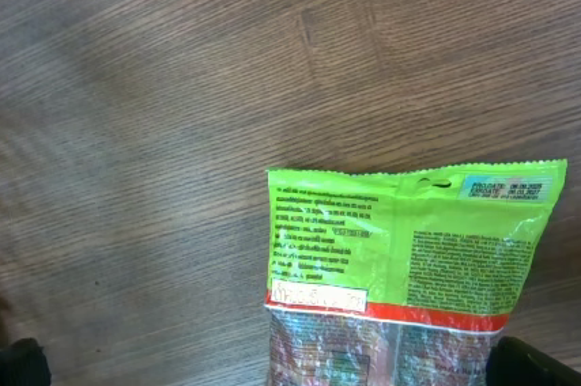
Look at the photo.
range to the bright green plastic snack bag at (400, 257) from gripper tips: 14.2cm
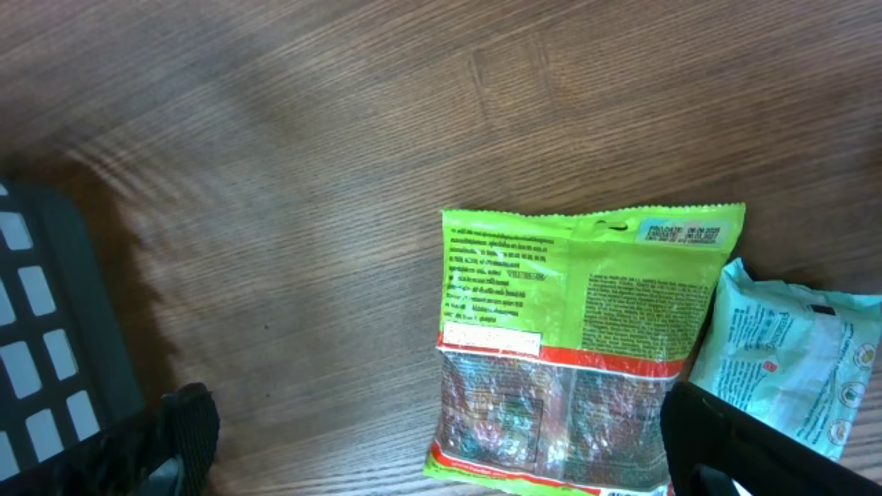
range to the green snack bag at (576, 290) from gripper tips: 14.3cm
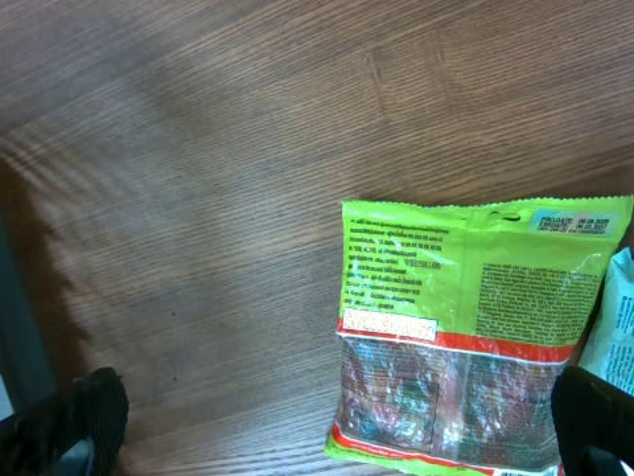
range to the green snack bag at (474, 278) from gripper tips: 14.3cm
